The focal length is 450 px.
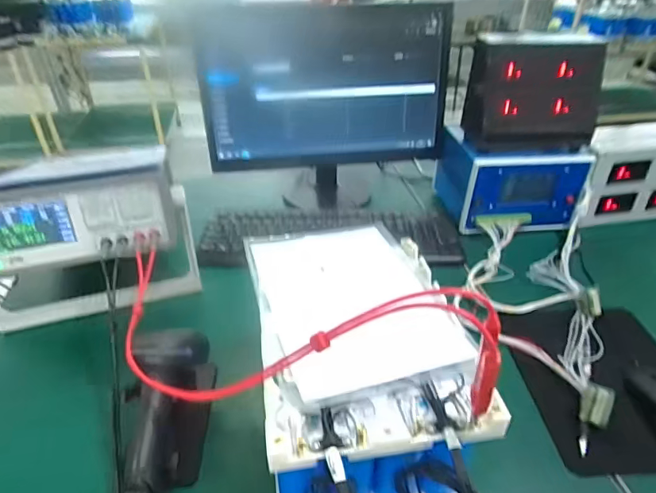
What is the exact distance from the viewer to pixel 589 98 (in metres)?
0.693

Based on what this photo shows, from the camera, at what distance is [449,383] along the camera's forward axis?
36.2 cm

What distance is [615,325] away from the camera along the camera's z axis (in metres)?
0.580

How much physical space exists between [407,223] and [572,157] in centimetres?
28.0

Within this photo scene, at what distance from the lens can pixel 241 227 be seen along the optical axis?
779 millimetres

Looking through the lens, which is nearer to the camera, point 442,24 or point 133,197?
point 133,197

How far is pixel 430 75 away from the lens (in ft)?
2.625

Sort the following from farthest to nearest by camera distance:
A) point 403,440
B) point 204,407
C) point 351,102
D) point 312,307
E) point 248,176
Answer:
1. point 248,176
2. point 351,102
3. point 204,407
4. point 312,307
5. point 403,440

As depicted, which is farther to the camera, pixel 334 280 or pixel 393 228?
pixel 393 228

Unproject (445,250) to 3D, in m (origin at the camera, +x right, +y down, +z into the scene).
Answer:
(0.193, 0.006, 0.733)

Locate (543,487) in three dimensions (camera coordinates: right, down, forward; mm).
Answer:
(217, 241, 450)

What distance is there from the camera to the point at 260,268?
45.6 cm

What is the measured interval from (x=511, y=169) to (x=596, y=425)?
396 millimetres

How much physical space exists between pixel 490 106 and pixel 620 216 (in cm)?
34.7

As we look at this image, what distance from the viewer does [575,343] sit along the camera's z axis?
58.2cm

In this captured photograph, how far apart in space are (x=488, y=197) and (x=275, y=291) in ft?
1.530

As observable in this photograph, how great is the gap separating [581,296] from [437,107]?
1.345ft

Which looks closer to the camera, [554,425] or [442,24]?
[554,425]

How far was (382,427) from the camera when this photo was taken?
33.2cm

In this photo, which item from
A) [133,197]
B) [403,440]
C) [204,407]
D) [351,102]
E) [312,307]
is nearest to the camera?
[403,440]

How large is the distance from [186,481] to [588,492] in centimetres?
39.4

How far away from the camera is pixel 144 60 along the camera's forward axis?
2.415 m

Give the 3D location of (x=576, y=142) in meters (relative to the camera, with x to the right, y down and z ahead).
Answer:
(0.408, -0.170, 0.733)
